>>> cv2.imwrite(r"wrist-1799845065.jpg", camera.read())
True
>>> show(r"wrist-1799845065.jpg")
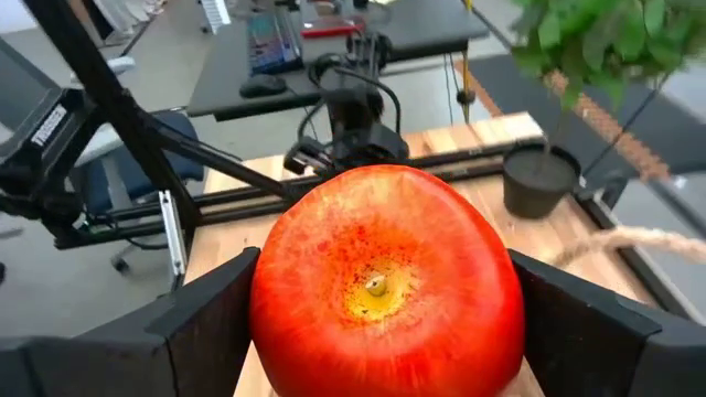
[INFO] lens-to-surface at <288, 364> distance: 3.1 inches
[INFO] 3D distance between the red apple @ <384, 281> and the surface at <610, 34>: 15.1 inches
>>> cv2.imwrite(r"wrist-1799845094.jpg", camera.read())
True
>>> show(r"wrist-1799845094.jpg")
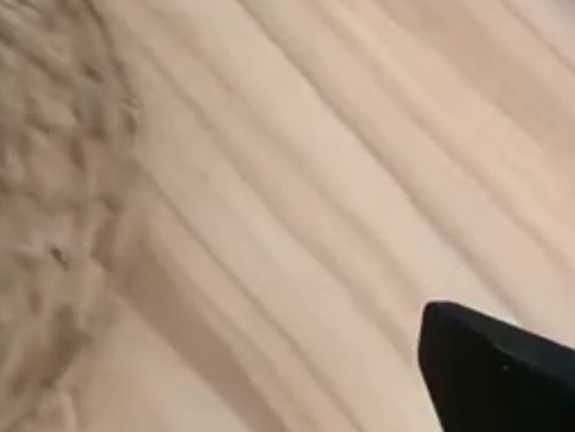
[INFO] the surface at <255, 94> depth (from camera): 15.2 inches
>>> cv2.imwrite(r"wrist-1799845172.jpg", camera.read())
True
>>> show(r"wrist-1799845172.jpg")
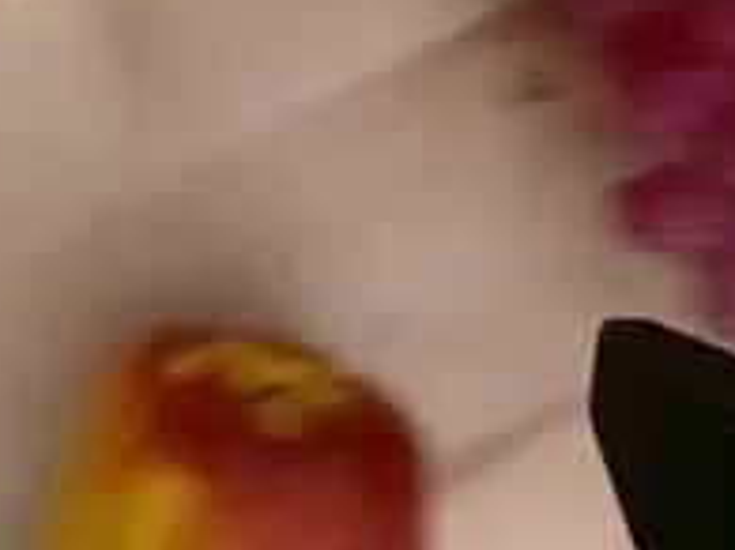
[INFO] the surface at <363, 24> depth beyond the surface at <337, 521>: 1.3 inches
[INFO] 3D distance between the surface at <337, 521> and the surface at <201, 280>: 2.4 inches
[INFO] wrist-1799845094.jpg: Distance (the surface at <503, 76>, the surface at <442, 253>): 3.6 inches
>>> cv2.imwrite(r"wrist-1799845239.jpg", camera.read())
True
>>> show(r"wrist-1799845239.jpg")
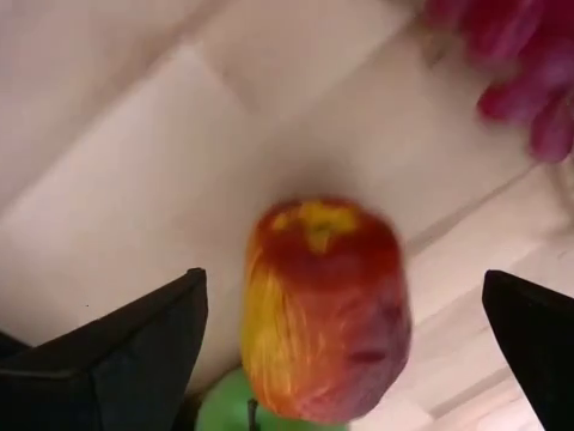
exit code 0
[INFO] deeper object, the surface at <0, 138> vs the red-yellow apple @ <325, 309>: The surface at <0, 138>
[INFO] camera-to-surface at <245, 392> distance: 7.3 inches
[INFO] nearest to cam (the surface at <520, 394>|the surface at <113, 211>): The surface at <113, 211>
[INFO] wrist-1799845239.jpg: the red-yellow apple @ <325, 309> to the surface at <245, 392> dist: 3.4 inches
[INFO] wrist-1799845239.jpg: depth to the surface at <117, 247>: 7.1 inches
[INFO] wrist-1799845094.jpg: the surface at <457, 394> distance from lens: 4.1 inches
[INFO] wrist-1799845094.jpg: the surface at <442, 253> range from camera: 14.8 inches
